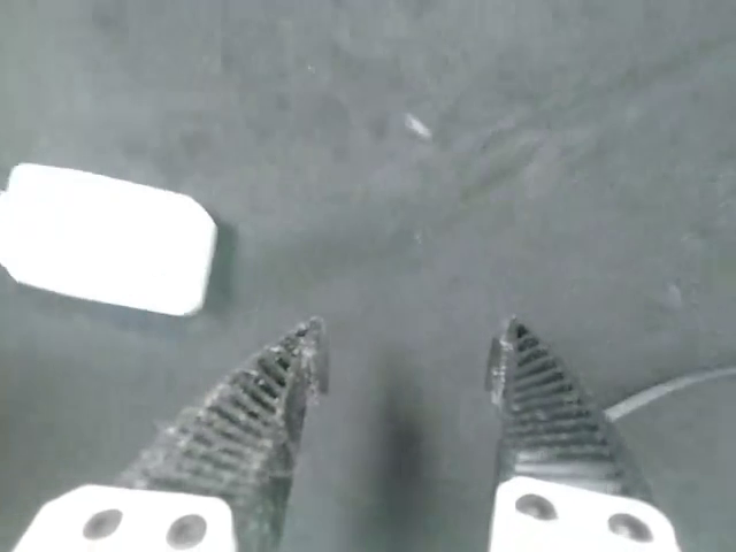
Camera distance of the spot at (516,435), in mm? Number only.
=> 89
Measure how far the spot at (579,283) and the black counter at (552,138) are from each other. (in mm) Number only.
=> 51
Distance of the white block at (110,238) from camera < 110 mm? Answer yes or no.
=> No
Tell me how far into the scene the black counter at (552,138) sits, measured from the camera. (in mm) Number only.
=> 181
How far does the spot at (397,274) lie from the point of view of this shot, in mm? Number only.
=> 174
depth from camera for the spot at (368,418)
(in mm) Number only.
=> 173
